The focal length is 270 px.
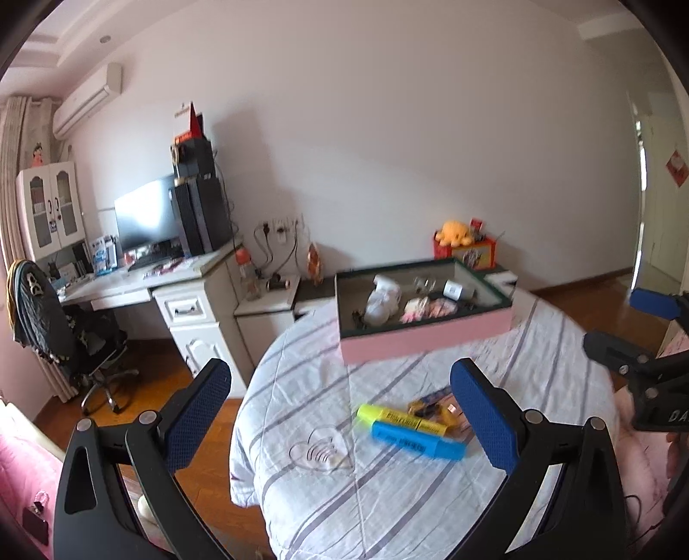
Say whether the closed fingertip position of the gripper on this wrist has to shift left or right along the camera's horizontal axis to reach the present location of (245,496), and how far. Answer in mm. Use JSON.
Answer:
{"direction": "left", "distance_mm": 146}

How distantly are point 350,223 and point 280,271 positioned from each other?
486 mm

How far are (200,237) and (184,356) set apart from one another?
1.935 feet

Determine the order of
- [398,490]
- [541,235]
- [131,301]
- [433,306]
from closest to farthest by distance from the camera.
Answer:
[398,490], [433,306], [131,301], [541,235]

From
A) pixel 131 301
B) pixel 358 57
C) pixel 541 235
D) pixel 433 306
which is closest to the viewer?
pixel 433 306

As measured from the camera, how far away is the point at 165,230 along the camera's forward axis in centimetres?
125.7

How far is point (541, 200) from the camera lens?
1.36 meters

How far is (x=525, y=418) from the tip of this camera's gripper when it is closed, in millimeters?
92

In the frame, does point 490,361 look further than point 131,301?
No

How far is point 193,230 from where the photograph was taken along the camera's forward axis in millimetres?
1091

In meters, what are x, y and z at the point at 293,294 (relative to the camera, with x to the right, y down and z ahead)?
(-0.222, 0.052, 1.299)

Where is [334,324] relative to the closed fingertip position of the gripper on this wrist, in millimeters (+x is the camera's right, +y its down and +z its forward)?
(-6, 39, 350)

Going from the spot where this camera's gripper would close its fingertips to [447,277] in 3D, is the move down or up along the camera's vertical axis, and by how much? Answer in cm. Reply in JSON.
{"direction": "up", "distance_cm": 5.0}

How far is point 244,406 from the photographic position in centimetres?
31.8

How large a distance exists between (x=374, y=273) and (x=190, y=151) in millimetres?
1081

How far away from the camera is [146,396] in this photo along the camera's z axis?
122.6 cm

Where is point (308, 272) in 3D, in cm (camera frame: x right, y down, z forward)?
(-17.5, -6.3, 152.2)

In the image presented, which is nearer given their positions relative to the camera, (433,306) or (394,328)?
(394,328)

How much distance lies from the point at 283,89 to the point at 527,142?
154.3cm

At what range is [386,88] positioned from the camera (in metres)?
1.15

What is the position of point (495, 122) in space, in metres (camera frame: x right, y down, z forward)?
(0.968, -0.989, 1.196)

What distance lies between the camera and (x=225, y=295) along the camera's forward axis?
115.8 centimetres

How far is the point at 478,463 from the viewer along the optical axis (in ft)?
0.62

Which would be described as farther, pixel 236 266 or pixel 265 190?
pixel 265 190

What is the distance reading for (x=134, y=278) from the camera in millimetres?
1063

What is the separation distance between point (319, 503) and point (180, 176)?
1336 mm

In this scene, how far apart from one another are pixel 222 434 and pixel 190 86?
1.94m
